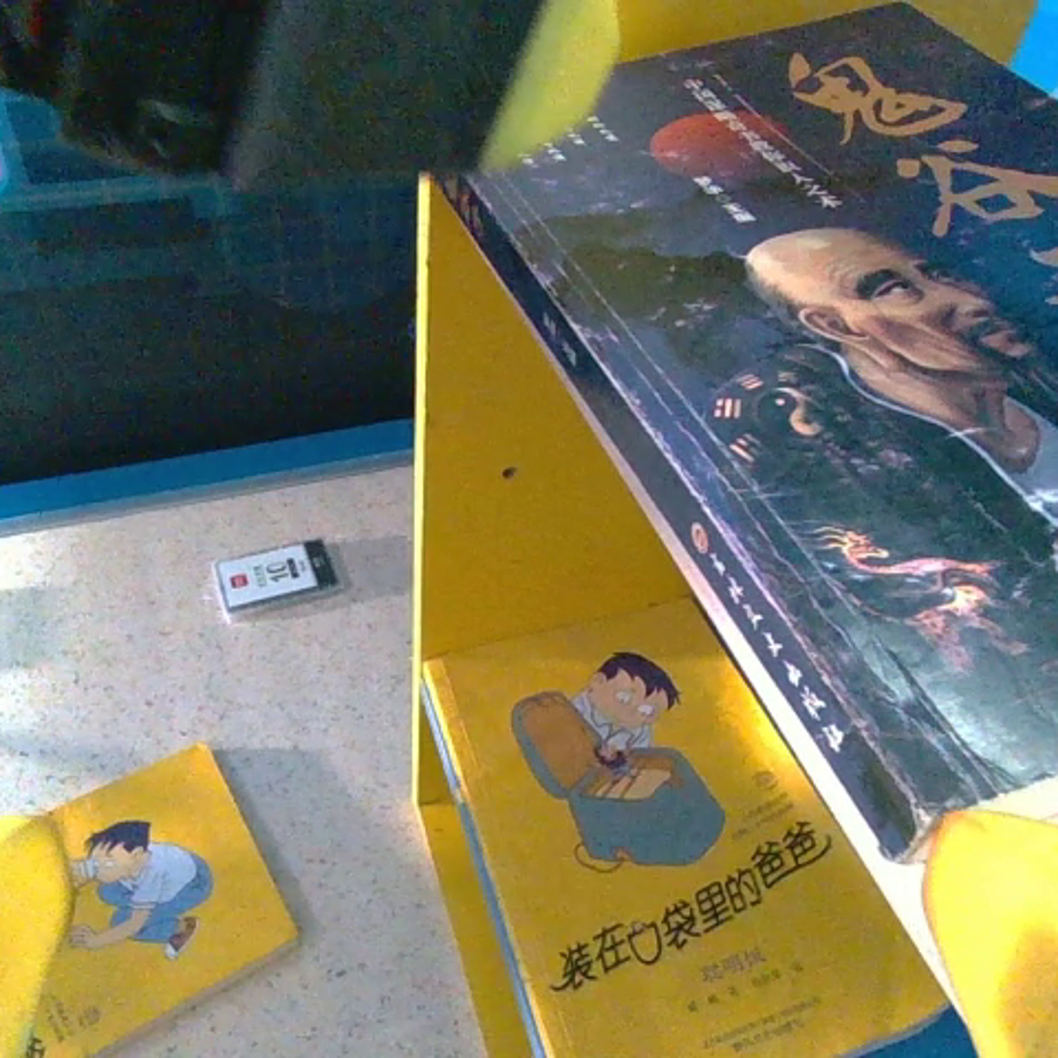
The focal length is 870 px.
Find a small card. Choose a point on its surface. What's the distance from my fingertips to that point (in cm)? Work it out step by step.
Where the fingertips would meet: pixel (494, 858), depth: about 9.3 cm
Small card: pixel (274, 578), depth: about 64.5 cm
Ahead = object depth - fingertip depth = 64.5 - 9.3 = 55.2 cm
Right of the fingertips: about -15.6 cm
Down from the fingertips: about -0.4 cm
Straight-line distance = sqrt(ahead^2 + right^2 + down^2) = sqrt(55.2^2 + (-15.6)^2 + (-0.4)^2) = 57.4 cm
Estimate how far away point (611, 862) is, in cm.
35.3
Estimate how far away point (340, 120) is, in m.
0.113
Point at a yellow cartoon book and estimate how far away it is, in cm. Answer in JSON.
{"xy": [677, 838], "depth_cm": 35.9}
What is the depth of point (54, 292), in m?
0.625
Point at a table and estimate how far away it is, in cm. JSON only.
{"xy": [38, 684], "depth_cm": 57.8}
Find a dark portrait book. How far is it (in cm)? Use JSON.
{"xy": [876, 441], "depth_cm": 14.3}
